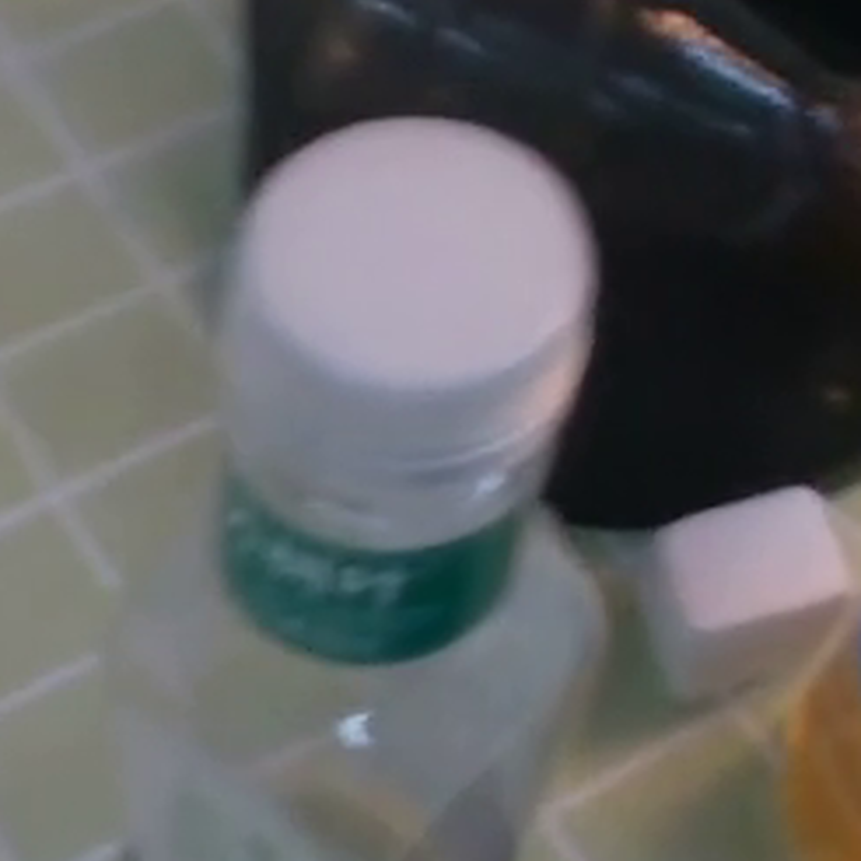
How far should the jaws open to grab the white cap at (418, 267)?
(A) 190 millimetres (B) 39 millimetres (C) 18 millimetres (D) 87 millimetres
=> B
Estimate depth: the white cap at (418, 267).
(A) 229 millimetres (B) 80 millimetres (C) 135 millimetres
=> A
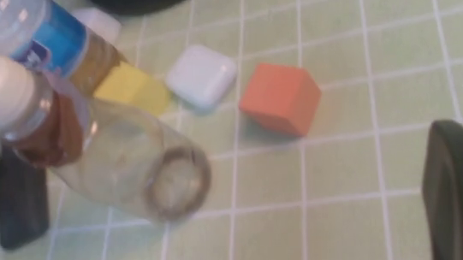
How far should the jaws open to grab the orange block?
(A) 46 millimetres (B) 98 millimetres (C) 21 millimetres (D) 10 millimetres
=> A
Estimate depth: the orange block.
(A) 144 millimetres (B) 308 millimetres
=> B
